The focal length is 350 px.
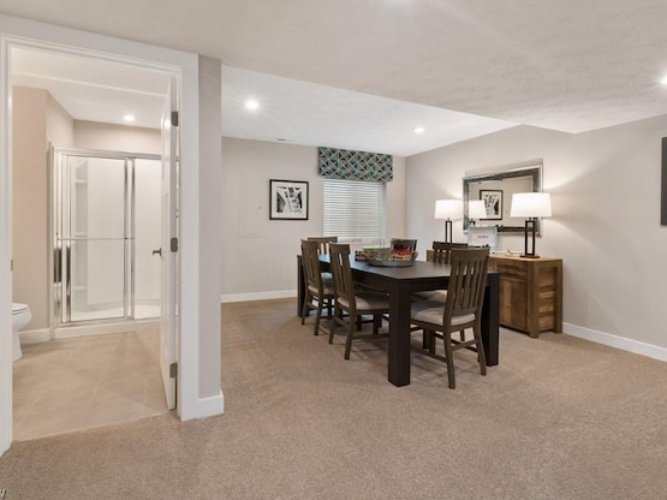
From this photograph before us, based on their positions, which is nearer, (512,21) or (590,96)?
(512,21)

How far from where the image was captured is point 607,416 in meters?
2.13

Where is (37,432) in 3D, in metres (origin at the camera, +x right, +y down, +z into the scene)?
(-1.58, 0.97, 1.82)

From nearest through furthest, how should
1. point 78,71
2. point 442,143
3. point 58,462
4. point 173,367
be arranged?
point 58,462 → point 173,367 → point 78,71 → point 442,143

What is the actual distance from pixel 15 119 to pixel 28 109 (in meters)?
0.14

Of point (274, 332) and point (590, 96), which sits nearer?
point (590, 96)

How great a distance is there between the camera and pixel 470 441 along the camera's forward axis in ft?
6.03

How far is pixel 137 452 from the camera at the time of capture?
66.4 inches

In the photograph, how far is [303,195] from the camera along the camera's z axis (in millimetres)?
5495

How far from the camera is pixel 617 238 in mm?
3432

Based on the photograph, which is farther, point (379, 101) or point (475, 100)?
point (379, 101)

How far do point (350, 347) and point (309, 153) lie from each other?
3504 mm

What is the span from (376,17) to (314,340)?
2671 millimetres

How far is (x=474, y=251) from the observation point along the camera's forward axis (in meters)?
2.42

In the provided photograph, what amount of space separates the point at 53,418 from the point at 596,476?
2800 mm

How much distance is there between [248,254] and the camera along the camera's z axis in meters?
5.19

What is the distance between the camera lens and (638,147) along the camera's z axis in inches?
128

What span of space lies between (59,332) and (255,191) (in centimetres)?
291

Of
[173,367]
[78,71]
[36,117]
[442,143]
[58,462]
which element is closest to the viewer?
[58,462]

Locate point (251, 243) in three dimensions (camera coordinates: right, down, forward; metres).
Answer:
(-1.23, -0.10, 5.21)

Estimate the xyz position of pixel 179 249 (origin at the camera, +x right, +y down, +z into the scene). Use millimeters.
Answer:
(-866, -3, 1947)

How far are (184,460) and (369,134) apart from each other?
414 cm

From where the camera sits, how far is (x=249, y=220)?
5173mm
